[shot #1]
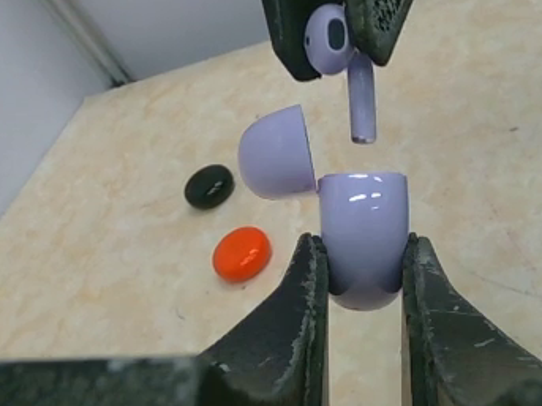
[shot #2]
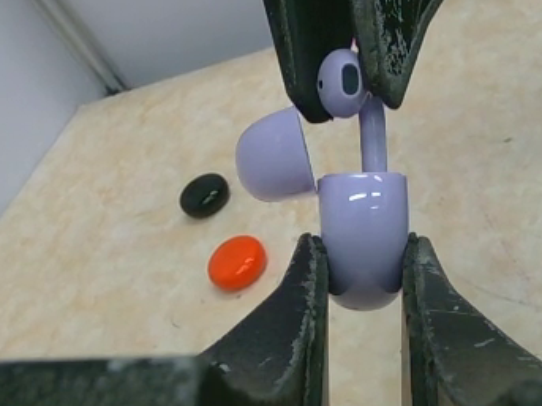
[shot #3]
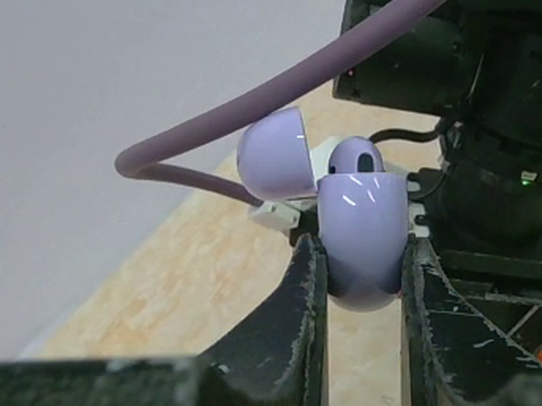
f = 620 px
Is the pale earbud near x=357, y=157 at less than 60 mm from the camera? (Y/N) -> N
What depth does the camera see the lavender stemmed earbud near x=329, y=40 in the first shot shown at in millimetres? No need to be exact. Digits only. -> 131
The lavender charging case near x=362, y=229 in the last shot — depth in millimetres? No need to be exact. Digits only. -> 130
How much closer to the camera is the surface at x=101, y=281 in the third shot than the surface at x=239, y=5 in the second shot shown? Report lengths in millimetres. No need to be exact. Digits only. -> 147
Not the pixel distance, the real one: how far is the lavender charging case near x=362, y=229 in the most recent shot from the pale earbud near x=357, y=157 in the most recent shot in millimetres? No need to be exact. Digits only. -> 17
